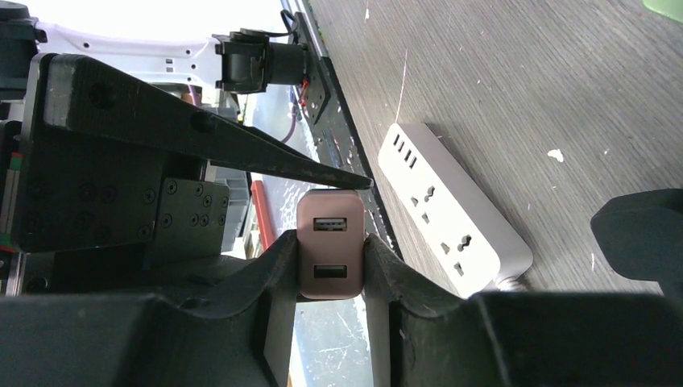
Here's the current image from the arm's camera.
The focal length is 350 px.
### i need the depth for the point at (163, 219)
14.8 cm

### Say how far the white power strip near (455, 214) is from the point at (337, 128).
27.7 cm

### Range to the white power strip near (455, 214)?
25.0 cm

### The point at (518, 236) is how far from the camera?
23.5 cm

